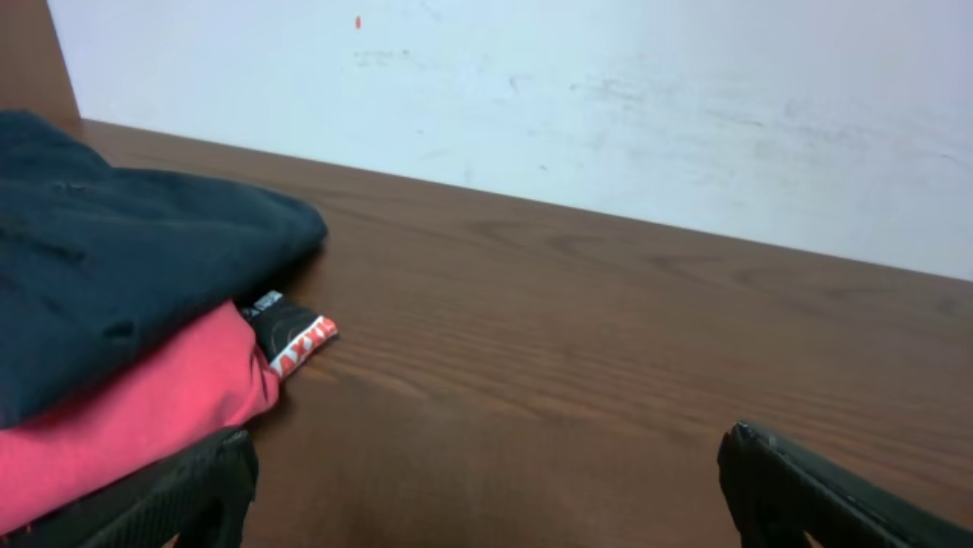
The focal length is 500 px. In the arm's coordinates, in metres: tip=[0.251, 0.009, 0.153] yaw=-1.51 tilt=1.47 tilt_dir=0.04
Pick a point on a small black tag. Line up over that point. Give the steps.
Small black tag: pixel (292, 331)
Going straight down, the gripper lands: below the image
Error right in the image ≈ -0.105 m
Error up in the image ≈ 0.190 m
Image right, in the arm's axes = (cos(yaw), sin(yaw)) = (cos(-1.51), sin(-1.51)) = (0.061, -0.998)
Image up, in the arm's axes = (-sin(yaw), cos(yaw)) = (0.998, 0.061)
Move = error right * image right + error up * image up = -0.105 * (0.061, -0.998) + 0.190 * (0.998, 0.061) = (0.183, 0.116) m
Goal = tip + move = (0.251, 0.009) + (0.183, 0.116) = (0.434, 0.125) m
Length of the move = sqrt(0.183^2 + 0.116^2) = 0.217 m
Lined up before the move (within 0.02 m)? 0.217 >= 0.02, so no
